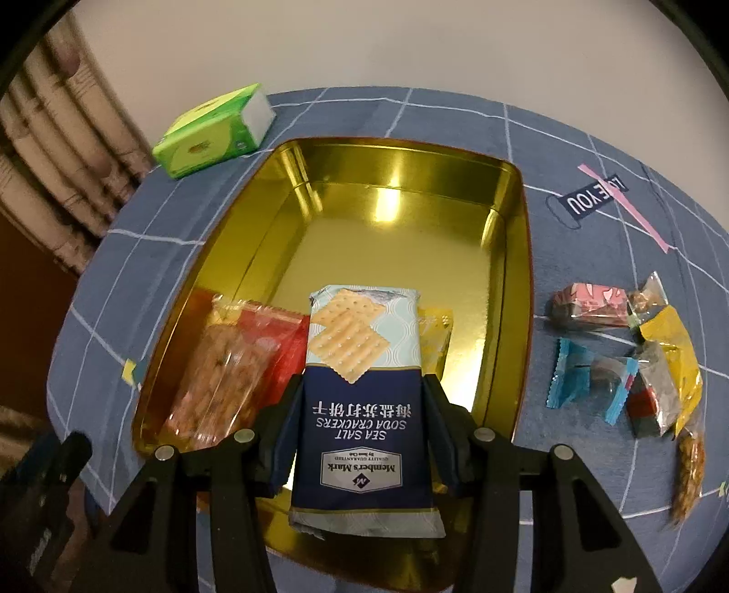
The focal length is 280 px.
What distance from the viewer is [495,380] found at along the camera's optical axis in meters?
0.14

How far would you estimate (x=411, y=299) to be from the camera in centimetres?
12.8

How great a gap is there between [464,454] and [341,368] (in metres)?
0.06

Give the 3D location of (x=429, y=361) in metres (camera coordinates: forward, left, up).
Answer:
(0.139, -0.034, -0.026)

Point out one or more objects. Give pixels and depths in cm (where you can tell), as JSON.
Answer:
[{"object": "yellow packet", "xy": [435, 335], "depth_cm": 14.5}, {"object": "red-backed snack bag", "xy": [237, 365], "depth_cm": 13.2}, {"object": "green tissue pack", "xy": [214, 132], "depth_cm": 22.9}, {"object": "cracker packet", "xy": [362, 365], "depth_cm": 11.1}, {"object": "gold tin", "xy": [510, 256]}, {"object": "table", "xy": [590, 142]}]

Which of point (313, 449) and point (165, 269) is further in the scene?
point (165, 269)

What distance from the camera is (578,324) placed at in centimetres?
13.1

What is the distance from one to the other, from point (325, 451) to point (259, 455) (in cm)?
3.1

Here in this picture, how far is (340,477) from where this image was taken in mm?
91

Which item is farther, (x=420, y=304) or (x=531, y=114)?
(x=531, y=114)

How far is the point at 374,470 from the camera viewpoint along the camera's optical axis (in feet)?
0.30

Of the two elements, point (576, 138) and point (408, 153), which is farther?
point (576, 138)

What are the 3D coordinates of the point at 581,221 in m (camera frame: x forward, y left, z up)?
(0.177, -0.185, 0.075)

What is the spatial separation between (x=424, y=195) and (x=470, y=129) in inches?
5.03

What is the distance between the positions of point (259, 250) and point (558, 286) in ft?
0.71

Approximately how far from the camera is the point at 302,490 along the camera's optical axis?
89 millimetres

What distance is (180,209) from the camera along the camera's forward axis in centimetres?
24.6

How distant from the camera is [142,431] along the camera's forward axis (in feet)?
0.36
